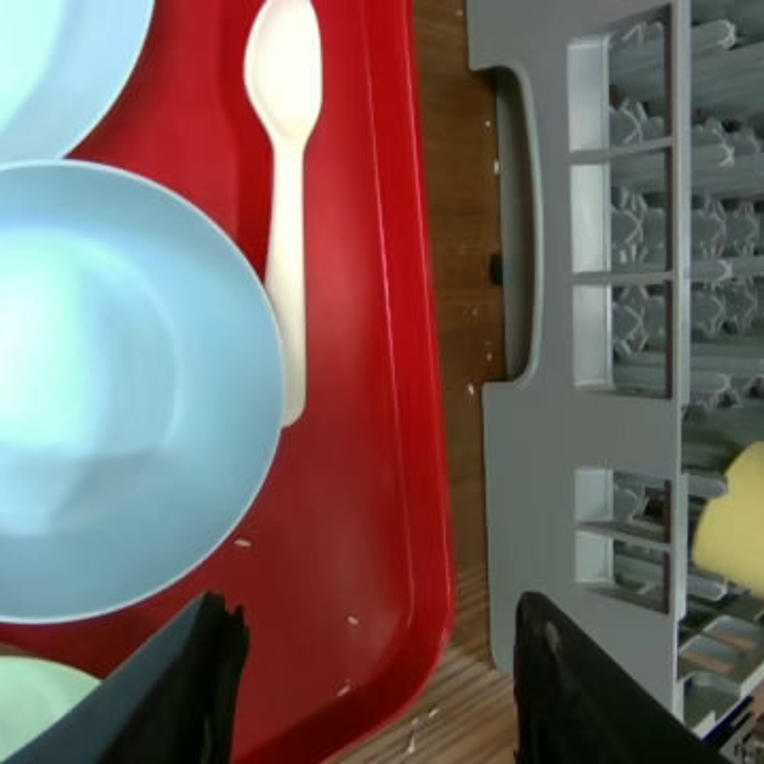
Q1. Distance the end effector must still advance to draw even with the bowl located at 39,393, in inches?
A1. about 4.6 inches

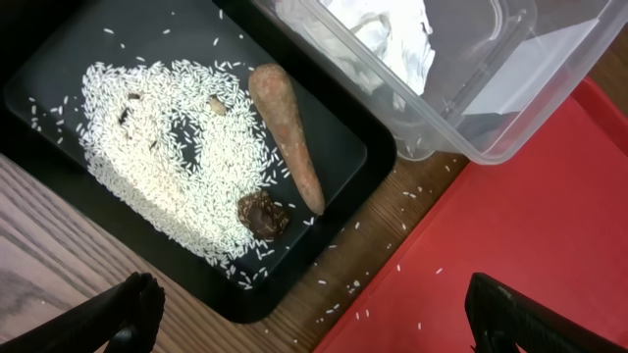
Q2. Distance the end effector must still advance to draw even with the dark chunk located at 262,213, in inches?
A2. about 5.4 inches

